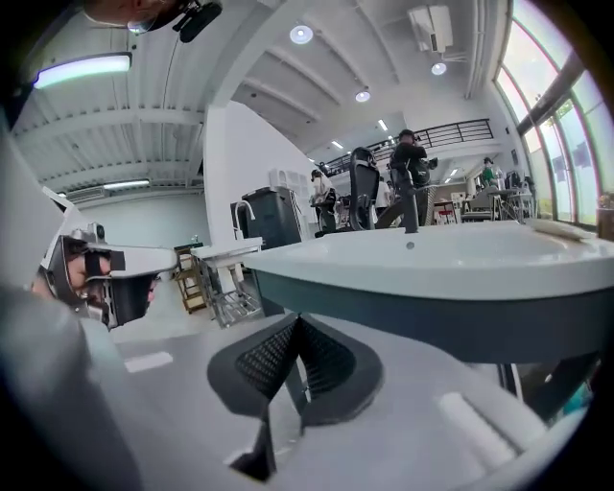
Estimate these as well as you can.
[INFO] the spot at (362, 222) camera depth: 1191mm
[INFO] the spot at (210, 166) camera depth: 1390mm
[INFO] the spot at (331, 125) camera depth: 5494mm
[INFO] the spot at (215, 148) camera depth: 1408mm
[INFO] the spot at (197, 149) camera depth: 2150mm
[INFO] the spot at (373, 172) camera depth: 1189mm
